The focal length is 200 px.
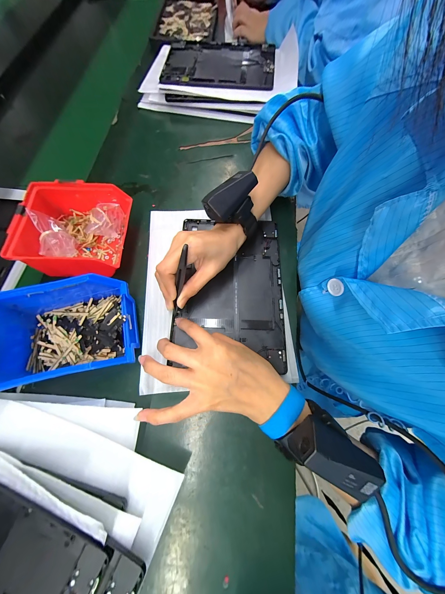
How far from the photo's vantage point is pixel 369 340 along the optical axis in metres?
0.20

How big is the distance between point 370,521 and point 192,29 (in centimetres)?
98.4

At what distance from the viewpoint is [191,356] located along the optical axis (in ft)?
0.68

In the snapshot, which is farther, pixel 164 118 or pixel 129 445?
pixel 164 118

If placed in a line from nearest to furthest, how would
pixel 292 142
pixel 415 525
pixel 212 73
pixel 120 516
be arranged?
pixel 415 525 < pixel 120 516 < pixel 292 142 < pixel 212 73

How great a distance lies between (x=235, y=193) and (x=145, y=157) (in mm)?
264

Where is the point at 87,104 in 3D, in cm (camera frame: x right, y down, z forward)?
(-30.1, -42.8, 43.6)

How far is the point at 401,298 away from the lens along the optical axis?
0.471ft

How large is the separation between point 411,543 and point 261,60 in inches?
30.68

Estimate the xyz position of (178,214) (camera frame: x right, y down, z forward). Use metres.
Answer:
(-0.074, -0.140, 0.333)

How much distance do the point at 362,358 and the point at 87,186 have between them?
405 mm

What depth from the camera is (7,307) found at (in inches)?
9.11

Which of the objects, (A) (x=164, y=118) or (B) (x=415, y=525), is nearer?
(B) (x=415, y=525)

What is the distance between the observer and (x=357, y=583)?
0.990 feet

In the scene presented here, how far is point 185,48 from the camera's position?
44.9 centimetres

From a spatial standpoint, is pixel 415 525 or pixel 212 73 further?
pixel 212 73

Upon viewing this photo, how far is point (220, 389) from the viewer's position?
0.20 meters

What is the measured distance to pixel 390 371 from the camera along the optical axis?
17.3cm

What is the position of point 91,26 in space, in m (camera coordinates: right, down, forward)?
(-0.449, -0.922, 0.670)

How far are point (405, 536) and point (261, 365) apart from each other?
17.3cm

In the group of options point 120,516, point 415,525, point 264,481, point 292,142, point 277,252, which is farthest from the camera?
point 277,252

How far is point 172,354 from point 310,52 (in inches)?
24.92

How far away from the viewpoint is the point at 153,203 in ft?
1.14
